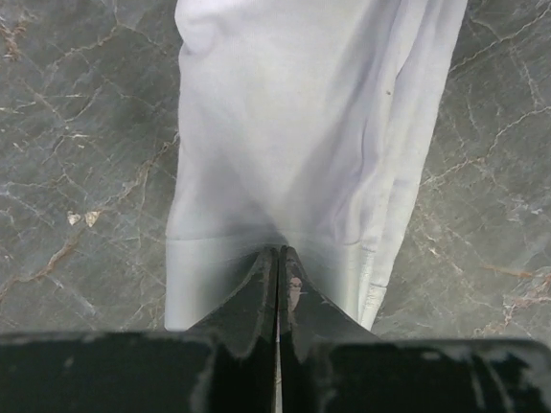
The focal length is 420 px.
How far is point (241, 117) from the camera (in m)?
0.14
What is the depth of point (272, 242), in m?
0.15
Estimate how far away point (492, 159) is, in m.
0.16
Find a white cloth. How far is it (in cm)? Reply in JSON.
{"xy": [315, 55], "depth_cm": 13.9}
